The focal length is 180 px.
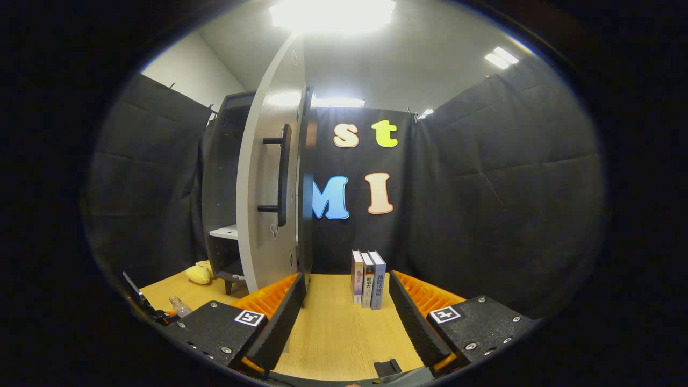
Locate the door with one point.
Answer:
[266, 215]

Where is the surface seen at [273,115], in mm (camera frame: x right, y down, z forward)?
(-99, -131, 200)

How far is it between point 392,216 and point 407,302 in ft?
3.24

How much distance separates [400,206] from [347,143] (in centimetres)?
59.4

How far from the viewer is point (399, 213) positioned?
3.439 feet

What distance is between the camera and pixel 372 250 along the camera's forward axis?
101.3cm

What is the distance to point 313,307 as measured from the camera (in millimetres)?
516

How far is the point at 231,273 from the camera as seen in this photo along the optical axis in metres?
0.52

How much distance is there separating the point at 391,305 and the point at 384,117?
1369mm

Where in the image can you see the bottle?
(180, 306)

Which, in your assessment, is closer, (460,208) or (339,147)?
(460,208)

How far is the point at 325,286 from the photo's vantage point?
0.71m

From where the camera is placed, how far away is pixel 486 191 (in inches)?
21.86

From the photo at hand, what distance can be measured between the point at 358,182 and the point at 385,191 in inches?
7.28

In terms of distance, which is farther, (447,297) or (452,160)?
(452,160)

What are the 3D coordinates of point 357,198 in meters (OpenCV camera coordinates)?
(0.080, 0.003, 1.060)

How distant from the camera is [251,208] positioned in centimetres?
16.3

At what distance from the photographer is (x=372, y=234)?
1.03 meters

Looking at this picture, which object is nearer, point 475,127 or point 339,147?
point 475,127
